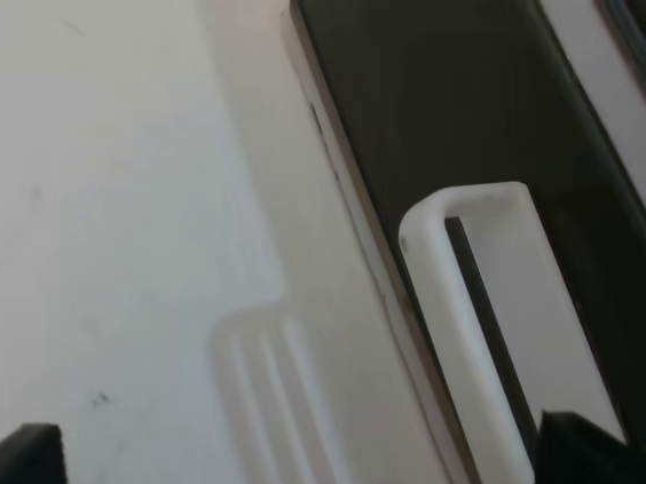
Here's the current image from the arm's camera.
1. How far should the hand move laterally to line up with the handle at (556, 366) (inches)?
right: 2.5
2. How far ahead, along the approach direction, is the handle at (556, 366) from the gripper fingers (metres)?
0.046
